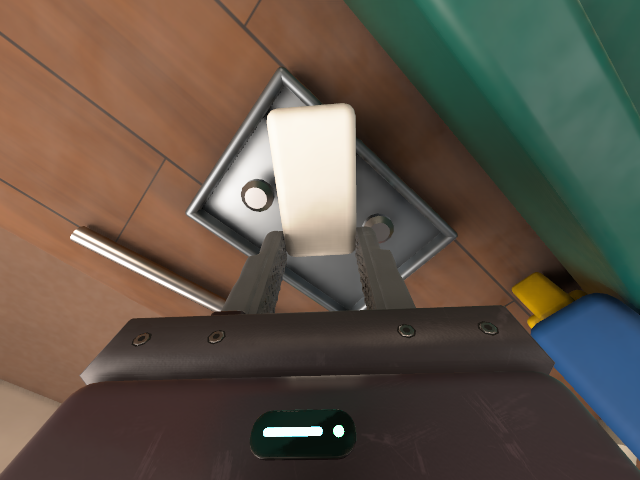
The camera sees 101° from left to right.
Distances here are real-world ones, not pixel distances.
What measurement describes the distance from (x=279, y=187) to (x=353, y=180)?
41 millimetres

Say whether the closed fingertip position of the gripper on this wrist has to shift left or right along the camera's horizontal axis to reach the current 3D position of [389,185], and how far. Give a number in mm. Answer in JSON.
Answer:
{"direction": "right", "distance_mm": 55}

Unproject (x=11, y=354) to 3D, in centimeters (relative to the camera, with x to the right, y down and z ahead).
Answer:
(-176.3, 65.4, 149.8)

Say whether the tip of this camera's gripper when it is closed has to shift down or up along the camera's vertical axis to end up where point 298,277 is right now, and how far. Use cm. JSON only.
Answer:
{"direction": "down", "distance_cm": 3.3}

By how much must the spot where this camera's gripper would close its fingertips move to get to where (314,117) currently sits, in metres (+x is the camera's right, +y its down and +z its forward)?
(-0.003, -0.061, -0.037)

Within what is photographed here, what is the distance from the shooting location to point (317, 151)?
0.134 meters

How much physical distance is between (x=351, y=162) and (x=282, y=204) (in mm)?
44

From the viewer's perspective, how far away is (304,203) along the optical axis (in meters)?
0.146

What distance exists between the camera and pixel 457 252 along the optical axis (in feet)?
0.798

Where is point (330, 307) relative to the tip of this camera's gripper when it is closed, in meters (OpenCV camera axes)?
(0.010, 0.062, 0.082)

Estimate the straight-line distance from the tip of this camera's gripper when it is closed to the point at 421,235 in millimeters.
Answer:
108

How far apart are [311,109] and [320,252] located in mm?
79

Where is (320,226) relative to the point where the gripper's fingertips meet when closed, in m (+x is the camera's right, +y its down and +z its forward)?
(0.000, -0.010, -0.011)

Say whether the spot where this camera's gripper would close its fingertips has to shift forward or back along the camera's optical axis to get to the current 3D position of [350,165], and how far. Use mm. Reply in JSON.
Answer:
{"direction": "back", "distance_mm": 27}

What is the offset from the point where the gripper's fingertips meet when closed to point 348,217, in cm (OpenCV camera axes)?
(1.6, -1.5, -1.4)

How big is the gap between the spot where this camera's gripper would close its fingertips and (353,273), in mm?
93

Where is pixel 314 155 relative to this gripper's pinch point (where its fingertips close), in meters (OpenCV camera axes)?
(-0.003, -0.045, -0.029)

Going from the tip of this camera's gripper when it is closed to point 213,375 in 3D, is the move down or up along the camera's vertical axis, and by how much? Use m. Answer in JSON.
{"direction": "down", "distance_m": 0.030}

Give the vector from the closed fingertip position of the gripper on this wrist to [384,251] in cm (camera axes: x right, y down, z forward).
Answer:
(3.1, 0.4, -3.5)

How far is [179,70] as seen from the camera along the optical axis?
7.13 inches
